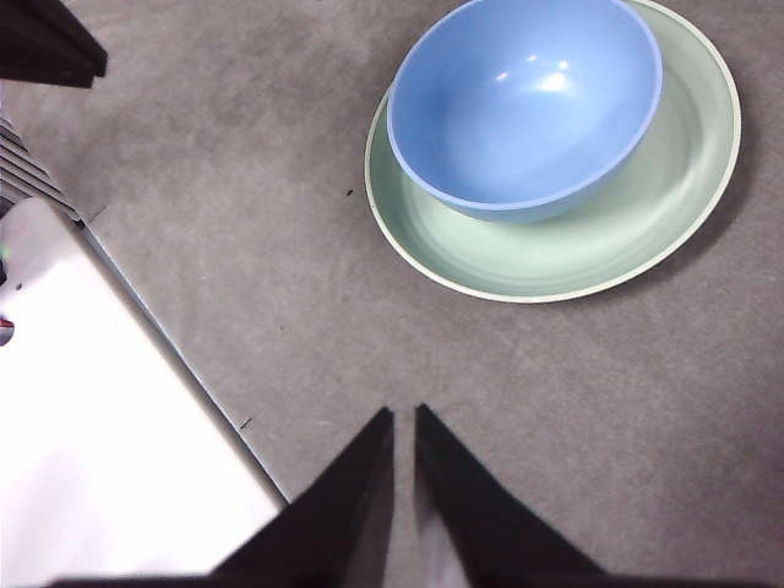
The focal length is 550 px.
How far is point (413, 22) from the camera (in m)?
0.398
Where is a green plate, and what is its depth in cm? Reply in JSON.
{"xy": [594, 248], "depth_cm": 29.4}
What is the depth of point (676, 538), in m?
0.244
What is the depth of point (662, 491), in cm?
25.1
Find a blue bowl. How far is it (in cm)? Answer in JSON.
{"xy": [523, 98], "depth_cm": 33.4}
